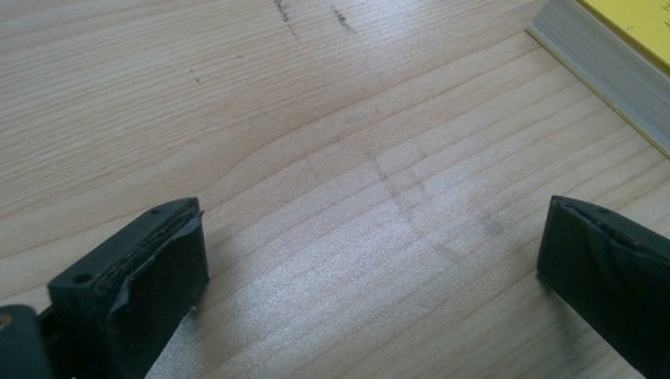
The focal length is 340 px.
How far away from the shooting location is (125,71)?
131mm

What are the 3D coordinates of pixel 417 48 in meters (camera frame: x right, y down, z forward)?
(0.032, -0.056, 0.135)

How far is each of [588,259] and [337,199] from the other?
64mm

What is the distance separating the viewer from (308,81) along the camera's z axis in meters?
0.13

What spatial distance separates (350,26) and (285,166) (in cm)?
7.0

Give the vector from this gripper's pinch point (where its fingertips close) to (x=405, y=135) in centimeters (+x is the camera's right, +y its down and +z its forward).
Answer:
(1.4, -2.6, 0.4)

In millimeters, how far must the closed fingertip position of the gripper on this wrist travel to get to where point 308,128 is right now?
35

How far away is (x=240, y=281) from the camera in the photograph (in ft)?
0.32

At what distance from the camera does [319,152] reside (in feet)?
0.38

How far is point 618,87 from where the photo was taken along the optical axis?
117mm

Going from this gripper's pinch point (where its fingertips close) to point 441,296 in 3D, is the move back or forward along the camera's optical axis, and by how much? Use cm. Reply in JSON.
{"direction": "back", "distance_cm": 1.9}

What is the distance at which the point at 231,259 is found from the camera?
0.10 metres

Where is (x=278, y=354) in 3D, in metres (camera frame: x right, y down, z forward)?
(-0.015, 0.043, 0.089)

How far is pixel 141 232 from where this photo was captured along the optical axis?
67 mm

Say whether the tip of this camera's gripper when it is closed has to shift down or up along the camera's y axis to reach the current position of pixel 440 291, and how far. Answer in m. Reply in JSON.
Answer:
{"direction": "down", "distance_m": 0.021}

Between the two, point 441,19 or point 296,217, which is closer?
point 296,217

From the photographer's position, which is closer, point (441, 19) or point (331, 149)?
point (331, 149)

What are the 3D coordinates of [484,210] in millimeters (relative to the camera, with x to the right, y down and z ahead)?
(46, 6, 105)

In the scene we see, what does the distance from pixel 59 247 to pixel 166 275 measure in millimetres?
58

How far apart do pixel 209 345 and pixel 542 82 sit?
0.14 m

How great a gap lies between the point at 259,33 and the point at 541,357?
0.476 feet

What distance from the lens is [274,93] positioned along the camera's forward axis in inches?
4.93

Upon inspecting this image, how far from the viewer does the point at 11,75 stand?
5.13 inches

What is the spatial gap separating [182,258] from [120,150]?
64 mm
